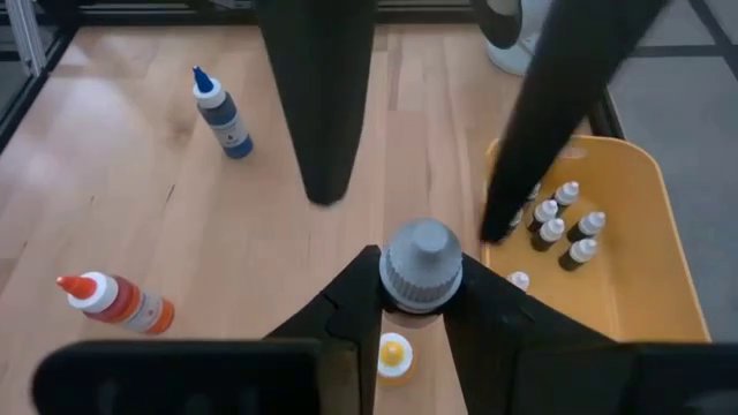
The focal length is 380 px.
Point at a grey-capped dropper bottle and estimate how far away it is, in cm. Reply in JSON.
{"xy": [423, 268], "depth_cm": 7.2}
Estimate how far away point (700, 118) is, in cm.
144.0
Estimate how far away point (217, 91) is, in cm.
35.9
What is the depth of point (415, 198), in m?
0.400
